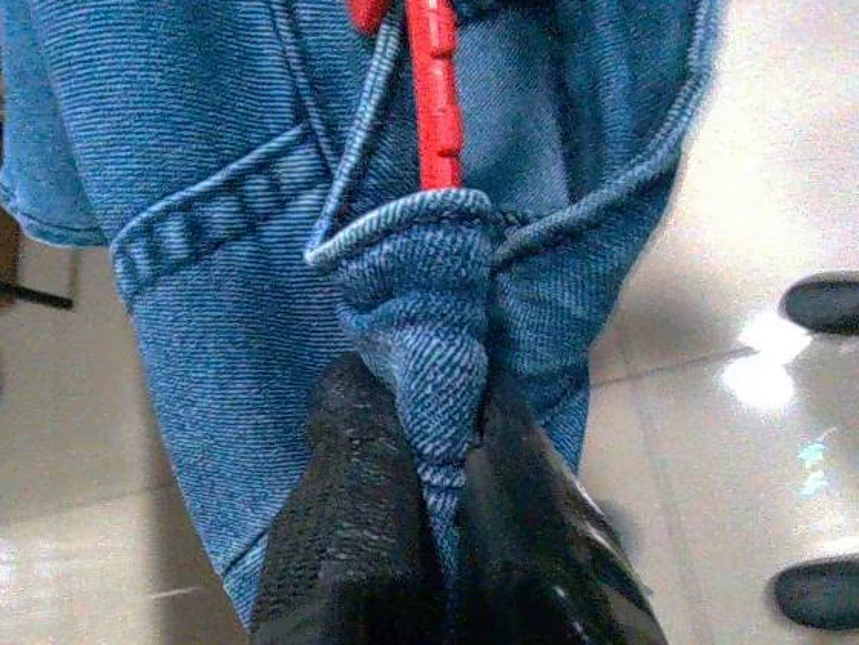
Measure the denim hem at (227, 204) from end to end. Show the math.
Real size ≈ 4.3 cm
Opposite edges: (116, 270), (317, 152)
Apparent size = √((317 - 116)² + (270 - 152)²) = 233 px
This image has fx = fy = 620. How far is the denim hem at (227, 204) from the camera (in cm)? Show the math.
Distance from the camera = focal length · real size / apparent size = 620 · 4.3 / 233 = 11.4 cm
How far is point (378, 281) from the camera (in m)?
0.074
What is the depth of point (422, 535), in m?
0.062
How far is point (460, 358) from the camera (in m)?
0.068
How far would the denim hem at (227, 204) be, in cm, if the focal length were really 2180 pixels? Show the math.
Distance from the camera = focal length · real size / apparent size = 2180 · 4.3 / 233 = 40.2 cm
